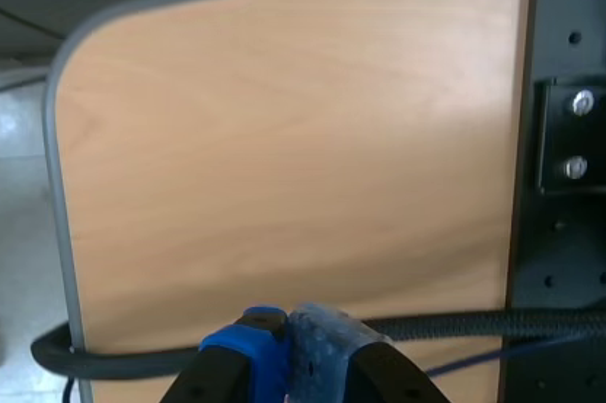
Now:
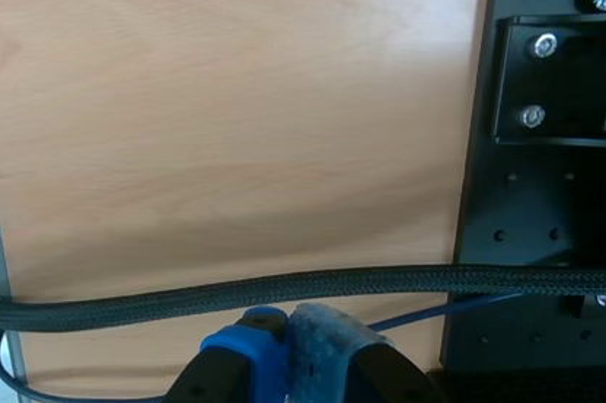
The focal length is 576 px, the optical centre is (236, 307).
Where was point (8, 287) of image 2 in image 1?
[82, 338]
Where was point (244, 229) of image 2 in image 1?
[302, 281]
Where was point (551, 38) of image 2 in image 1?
[588, 97]
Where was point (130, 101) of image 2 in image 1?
[197, 166]
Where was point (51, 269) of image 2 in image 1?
[122, 322]
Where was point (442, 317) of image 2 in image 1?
[497, 362]
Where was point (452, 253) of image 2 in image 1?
[504, 299]
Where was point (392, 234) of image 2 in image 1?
[444, 283]
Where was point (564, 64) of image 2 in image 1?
[602, 120]
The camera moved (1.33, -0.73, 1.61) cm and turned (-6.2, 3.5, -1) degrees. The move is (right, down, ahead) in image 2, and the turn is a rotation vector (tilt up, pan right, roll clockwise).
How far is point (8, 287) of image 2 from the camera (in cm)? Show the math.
Match in image 1: (82, 338)
Lens distortion: small
Corrected for the turn = (82, 338) rotated by (6.2, -3.5, 1) degrees = (44, 273)
Disparity in x = 44 - 8 = 36 px
Pixels from centre = 44 - 236 = -192 px
Depth = (focal length * move right - pixels from centre * move ahead) / disparity = (576 * 1.33 - (-192) * 1.61) / 36 = (766.08 - (-309.12)) / 36 = 1075.2 / 36 = 29.9 cm
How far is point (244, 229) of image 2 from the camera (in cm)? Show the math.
Match in image 1: (302, 281)
Lens distortion: small
Corrected for the turn = (302, 281) rotated by (6.2, -3.5, 1) degrees = (268, 219)
Disparity in x = 268 - 244 = 24 px
Pixels from centre = 268 - 236 = 32 px
Depth = (focal length * move right - pixels from centre * move ahead) / disparity = (576 * 1.33 - 32 * 1.61) / 24 = (766.08 - 51.52) / 24 = 714.56 / 24 = 29.8 cm
